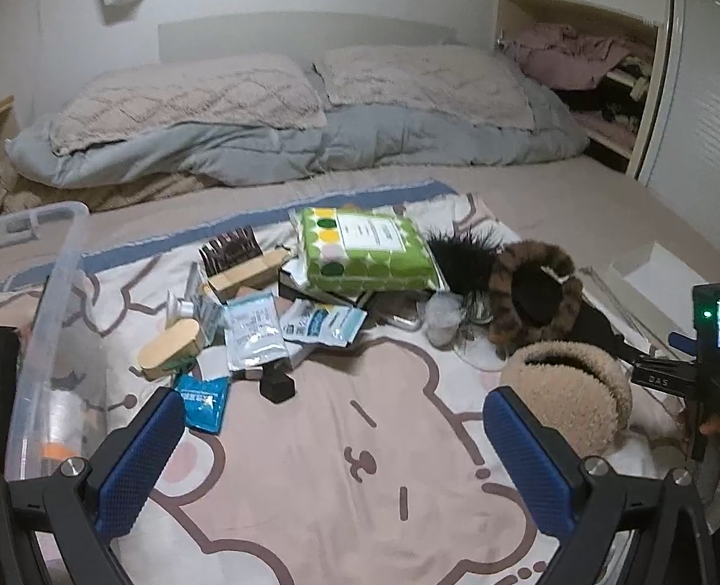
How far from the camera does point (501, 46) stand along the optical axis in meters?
1.254

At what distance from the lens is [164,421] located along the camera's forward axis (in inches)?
3.53

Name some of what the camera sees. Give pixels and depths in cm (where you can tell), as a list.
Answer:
- leopard-print fur hat (531, 292): 43.3 cm
- green tissue pack (363, 251): 39.9 cm
- bear-print blanket (335, 501): 27.5 cm
- wooden brush (240, 256): 47.4 cm
- clear storage bin (62, 263)

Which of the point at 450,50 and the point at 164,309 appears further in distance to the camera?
the point at 450,50

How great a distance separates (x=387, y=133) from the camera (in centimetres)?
82.7

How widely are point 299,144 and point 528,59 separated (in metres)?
1.138

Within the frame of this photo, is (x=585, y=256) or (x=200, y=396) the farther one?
(x=585, y=256)

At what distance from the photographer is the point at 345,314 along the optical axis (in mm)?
408

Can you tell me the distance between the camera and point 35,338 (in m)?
0.155

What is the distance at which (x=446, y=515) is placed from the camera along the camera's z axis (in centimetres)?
26.6

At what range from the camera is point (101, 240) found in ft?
1.838

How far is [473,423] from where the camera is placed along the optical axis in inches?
13.50

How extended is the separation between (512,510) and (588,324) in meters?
0.284

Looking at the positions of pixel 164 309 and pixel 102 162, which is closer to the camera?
pixel 164 309

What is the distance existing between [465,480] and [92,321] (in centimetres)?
44.1

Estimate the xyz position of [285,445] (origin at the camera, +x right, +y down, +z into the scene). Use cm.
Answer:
(-7.0, 14.8, 31.5)

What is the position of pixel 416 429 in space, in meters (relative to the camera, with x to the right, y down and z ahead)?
(0.058, 0.137, 0.338)

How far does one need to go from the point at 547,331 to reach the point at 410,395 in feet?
0.631
